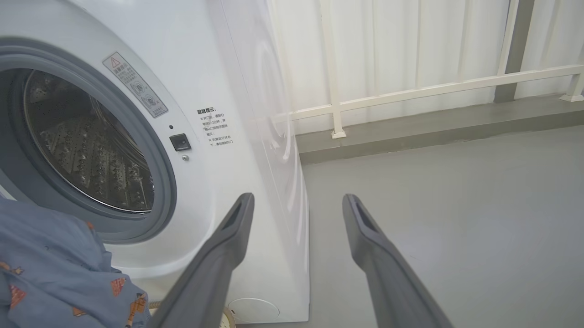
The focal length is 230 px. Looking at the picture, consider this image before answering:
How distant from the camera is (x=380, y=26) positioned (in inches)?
36.12

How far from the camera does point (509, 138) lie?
0.903 meters

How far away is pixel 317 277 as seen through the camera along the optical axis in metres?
0.571

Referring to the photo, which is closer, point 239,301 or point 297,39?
point 239,301

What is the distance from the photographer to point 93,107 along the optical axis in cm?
56.9

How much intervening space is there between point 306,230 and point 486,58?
1075mm

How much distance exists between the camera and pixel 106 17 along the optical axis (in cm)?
20.4

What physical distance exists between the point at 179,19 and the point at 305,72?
33.88 inches

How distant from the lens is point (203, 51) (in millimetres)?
214

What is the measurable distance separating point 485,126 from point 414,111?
30.8 centimetres

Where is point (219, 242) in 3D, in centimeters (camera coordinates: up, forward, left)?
(-2.6, 7.5, 2.4)

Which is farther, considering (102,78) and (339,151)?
(339,151)

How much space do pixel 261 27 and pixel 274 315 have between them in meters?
0.548

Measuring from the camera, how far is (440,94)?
3.262 feet

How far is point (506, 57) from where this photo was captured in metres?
0.895

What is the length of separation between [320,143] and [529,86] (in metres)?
1.014

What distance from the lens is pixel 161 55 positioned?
0.219 metres

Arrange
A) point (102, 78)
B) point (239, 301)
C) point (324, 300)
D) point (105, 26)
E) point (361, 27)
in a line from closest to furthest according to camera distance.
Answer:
point (105, 26) < point (102, 78) < point (239, 301) < point (324, 300) < point (361, 27)

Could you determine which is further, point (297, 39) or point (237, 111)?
point (297, 39)

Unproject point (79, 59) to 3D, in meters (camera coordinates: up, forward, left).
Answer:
(0.119, 0.239, 0.237)

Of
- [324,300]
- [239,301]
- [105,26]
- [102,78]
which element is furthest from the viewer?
[324,300]

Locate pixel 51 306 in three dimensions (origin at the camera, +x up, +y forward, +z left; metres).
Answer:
(-0.129, 0.192, 0.221)

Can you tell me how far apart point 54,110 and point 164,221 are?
35.1 centimetres
